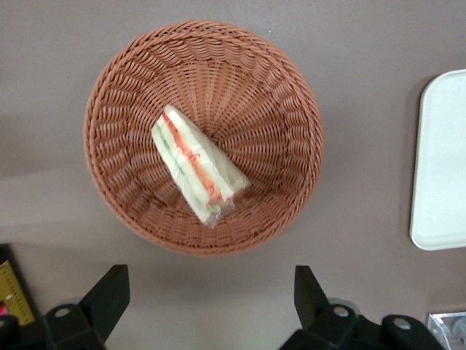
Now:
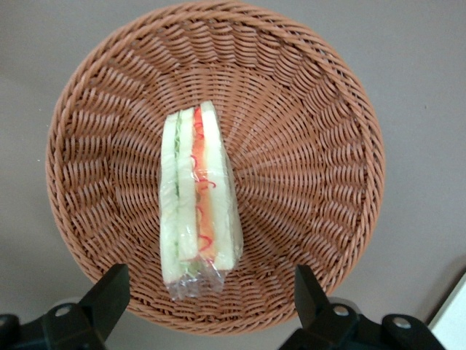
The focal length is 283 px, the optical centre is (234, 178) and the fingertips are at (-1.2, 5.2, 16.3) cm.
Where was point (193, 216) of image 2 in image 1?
[197, 179]
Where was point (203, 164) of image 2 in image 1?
[186, 146]
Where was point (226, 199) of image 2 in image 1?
[210, 158]
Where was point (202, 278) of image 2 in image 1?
[221, 209]
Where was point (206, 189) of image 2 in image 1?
[195, 160]
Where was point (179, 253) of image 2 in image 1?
[201, 203]
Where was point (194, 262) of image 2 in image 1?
[212, 203]
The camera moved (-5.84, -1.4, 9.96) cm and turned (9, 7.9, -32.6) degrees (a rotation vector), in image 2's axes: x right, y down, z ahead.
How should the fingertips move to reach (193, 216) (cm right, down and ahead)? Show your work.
Match in image 1: (197, 179)
Lens distortion: small
Corrected for the turn = (197, 179) rotated by (-9, -7.9, 32.6) degrees = (151, 190)
Disparity in x = 151 - 193 = -42 px
Pixels from centre = 151 - 234 = -83 px
Depth = (focal length * move right - pixels from centre * move ahead) / disparity = (283 * (-5.84) - (-83) * 9.96) / (-42) = (-1652.72 - (-826.68)) / (-42) = -826.04 / (-42) = 19.7 cm
Right of the camera = (x - centre x) * depth / focal length = (193 - 234) * 19.7 / 283 = -2.9 cm
Down from the camera = (y - centre y) * depth / focal length = (216 - 178) * 19.7 / 283 = 2.6 cm
Offset = (right, down, depth) - fingertips = (-2.9, 2.6, 19.7) - (-1.2, 5.2, 16.3) = (-1.7, -2.6, 3.4) cm
Between the fingers? no
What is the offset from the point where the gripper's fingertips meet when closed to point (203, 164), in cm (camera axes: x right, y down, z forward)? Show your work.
Match in image 1: (186, 146)
Lens distortion: small
Corrected for the turn = (186, 146) rotated by (-9, -7.9, 32.6) degrees = (161, 156)
Disparity in x = 161 - 203 = -42 px
Pixels from centre = 161 - 234 = -73 px
Depth = (focal length * move right - pixels from centre * move ahead) / disparity = (283 * (-5.84) - (-73) * 9.96) / (-42) = (-1652.72 - (-727.08)) / (-42) = -925.64 / (-42) = 22.0 cm
Right of the camera = (x - centre x) * depth / focal length = (203 - 234) * 22.0 / 283 = -2.4 cm
Down from the camera = (y - centre y) * depth / focal length = (164 - 178) * 22.0 / 283 = -1.1 cm
Offset = (right, down, depth) - fingertips = (-2.4, -1.1, 22.0) - (-1.2, 5.2, 16.3) = (-1.2, -6.3, 5.7) cm
Between the fingers? no
